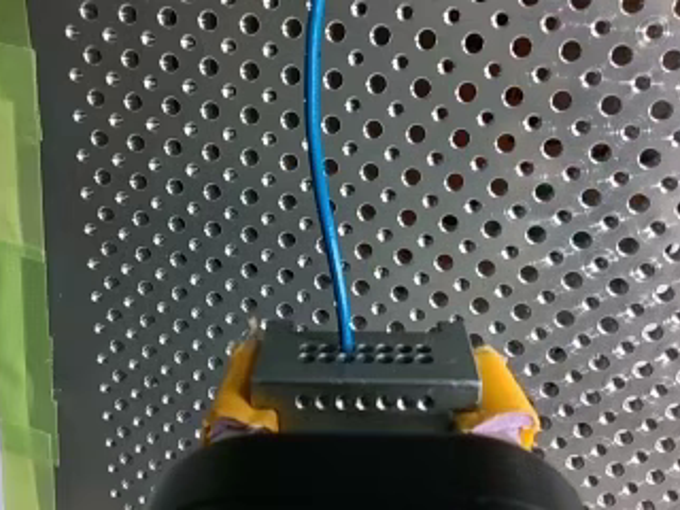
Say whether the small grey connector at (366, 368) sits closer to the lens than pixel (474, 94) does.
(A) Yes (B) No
(A)
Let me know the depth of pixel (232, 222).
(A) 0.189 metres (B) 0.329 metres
(B)
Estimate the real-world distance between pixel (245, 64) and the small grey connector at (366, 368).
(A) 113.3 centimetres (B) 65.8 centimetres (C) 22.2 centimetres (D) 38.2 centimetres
(C)
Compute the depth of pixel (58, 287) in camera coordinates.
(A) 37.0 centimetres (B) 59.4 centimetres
(A)
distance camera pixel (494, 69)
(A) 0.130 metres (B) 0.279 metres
(B)
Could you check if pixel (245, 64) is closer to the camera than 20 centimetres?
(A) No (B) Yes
(A)
